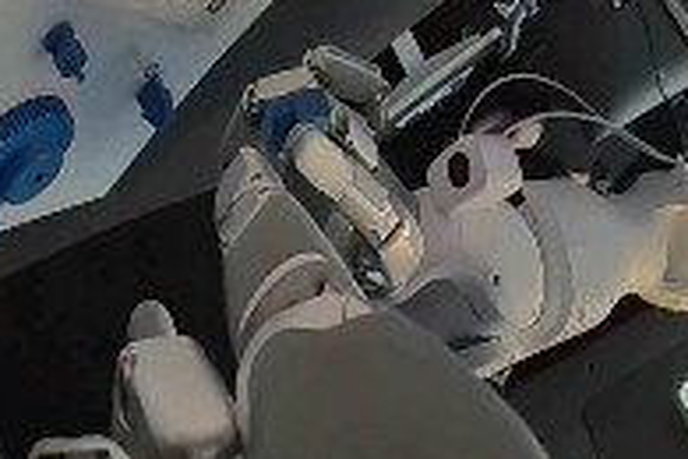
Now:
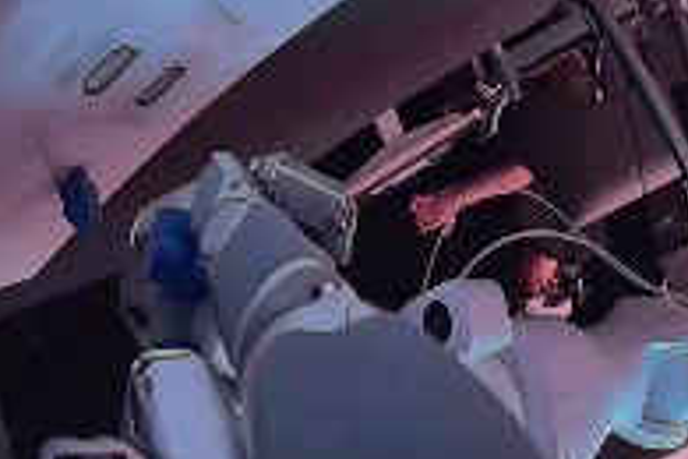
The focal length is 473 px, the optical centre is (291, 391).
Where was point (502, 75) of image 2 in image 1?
out of view
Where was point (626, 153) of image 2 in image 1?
[642, 56]
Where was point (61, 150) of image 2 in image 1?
[149, 51]
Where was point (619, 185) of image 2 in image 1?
[639, 90]
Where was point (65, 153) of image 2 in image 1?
[152, 54]
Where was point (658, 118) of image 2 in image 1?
[666, 8]
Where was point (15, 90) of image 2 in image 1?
out of view
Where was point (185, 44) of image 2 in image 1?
out of view
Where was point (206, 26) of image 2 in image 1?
out of view
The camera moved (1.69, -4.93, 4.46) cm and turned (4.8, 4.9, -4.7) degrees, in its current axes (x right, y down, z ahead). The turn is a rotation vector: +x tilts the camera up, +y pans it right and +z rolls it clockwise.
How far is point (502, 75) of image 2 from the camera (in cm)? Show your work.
Match in image 1: out of view, so can't triangulate
Depth ≈ 113.5 cm
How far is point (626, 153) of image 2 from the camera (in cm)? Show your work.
Match in image 1: (642, 56)
Lens distortion: too large to triangulate
Depth ≈ 114.3 cm
